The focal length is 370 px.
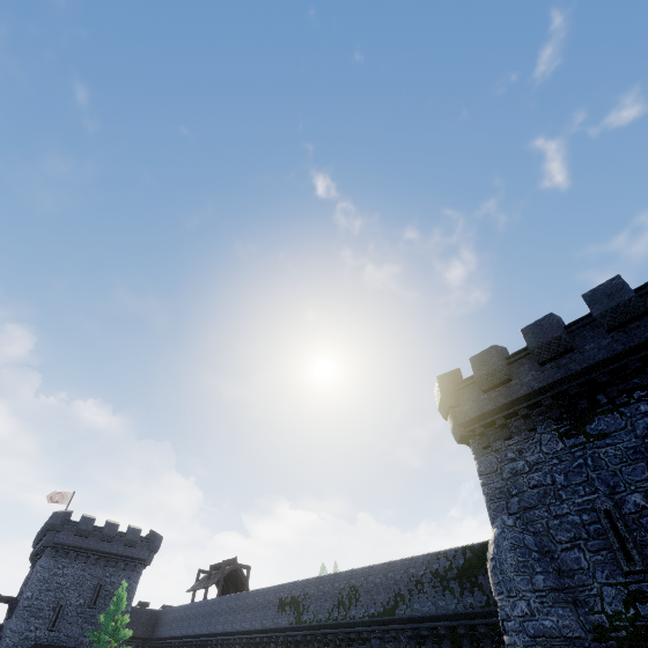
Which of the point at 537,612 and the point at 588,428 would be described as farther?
the point at 588,428

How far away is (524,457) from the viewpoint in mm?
14509

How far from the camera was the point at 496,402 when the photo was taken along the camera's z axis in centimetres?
1609

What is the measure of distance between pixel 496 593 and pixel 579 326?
10.2 m

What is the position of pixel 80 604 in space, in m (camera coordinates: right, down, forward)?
(-24.13, 27.89, 34.28)

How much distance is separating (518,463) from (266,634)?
22345mm

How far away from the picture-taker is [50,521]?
36.2m

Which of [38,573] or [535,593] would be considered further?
[38,573]

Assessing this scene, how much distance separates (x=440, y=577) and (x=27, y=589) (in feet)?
129

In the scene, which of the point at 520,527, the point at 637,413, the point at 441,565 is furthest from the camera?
the point at 441,565

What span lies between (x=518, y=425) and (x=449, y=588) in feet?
27.8

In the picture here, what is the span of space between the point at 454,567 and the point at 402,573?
10.6 ft

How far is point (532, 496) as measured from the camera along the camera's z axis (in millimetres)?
13582

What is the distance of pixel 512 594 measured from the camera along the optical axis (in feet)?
39.4

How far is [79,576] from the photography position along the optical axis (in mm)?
35362

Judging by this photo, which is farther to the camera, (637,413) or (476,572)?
(476,572)

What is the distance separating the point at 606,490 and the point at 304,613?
19920 mm

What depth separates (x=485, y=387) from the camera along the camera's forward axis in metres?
16.5

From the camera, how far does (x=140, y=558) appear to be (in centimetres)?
3909

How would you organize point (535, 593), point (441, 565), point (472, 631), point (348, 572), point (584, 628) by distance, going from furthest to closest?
point (348, 572), point (441, 565), point (472, 631), point (535, 593), point (584, 628)

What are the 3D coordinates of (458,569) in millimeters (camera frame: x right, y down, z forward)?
(6214, 11478, 16839)

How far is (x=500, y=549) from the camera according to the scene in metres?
13.1

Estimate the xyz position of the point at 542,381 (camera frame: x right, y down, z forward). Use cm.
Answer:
(865, 237, 1499)
